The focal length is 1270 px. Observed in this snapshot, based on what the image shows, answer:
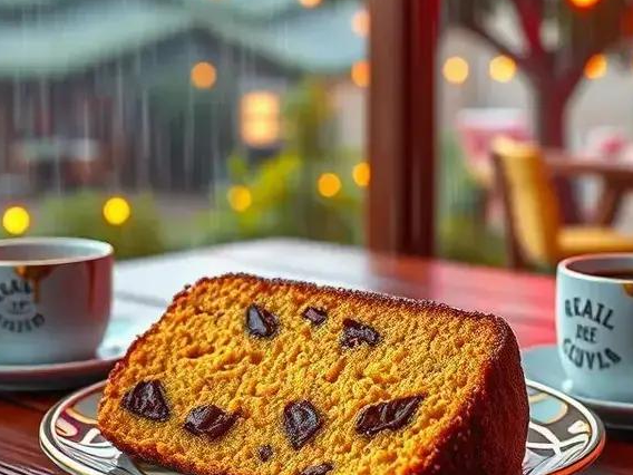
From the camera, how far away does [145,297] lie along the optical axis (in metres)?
1.28

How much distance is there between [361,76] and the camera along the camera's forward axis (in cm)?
391

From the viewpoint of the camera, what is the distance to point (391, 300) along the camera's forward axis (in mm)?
729

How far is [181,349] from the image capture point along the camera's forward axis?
29.7 inches

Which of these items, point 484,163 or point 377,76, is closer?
point 377,76

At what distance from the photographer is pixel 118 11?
335cm

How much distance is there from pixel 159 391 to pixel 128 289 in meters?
0.61

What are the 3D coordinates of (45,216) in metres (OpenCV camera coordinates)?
(-0.68, -0.05, 3.21)

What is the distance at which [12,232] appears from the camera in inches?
123

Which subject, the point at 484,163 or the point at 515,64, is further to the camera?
the point at 484,163

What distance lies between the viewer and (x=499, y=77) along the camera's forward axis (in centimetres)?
655

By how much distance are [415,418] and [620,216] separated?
5.90 m

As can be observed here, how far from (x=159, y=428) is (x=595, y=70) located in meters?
5.36

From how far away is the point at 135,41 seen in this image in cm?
339

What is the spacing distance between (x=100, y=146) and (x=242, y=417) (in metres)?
2.80

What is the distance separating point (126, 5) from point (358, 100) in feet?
2.83

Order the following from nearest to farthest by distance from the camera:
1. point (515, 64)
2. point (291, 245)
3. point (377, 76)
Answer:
point (291, 245) < point (377, 76) < point (515, 64)

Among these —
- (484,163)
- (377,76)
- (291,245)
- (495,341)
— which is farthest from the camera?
(484,163)

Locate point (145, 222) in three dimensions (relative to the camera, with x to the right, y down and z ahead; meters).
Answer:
(-0.44, -0.04, 3.30)

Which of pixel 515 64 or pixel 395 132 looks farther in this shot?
pixel 515 64

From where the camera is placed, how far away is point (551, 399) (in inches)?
30.8

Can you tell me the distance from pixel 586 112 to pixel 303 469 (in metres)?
6.36

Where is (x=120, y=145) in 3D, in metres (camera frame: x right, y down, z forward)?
(-0.53, -0.25, 3.44)
